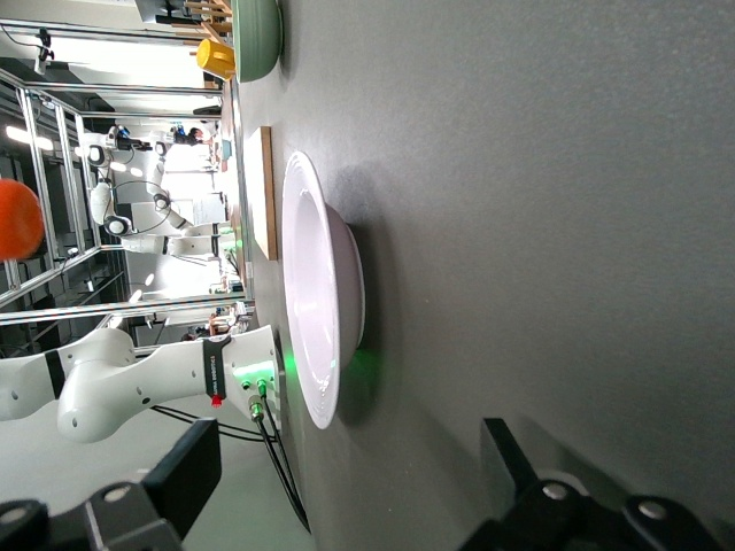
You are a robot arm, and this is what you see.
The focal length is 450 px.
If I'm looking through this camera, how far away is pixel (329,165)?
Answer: 38.6cm
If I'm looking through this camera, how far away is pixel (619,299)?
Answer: 11.4cm
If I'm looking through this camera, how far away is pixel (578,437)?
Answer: 13.0cm
